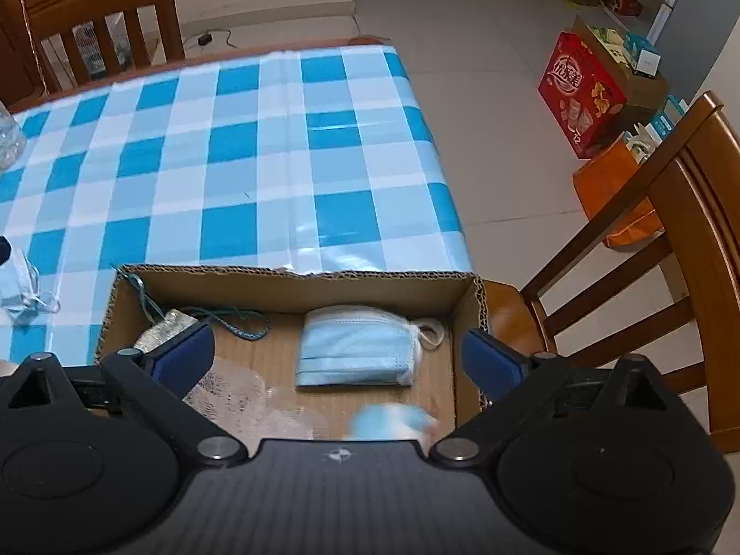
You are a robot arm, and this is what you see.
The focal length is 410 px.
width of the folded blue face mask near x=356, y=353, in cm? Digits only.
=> 5.2
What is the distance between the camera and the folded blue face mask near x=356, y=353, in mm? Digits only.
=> 256
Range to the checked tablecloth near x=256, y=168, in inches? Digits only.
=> 15.4
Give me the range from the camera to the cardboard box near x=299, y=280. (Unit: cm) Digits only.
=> 25.3
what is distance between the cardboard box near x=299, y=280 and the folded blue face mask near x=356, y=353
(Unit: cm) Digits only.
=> 6.1
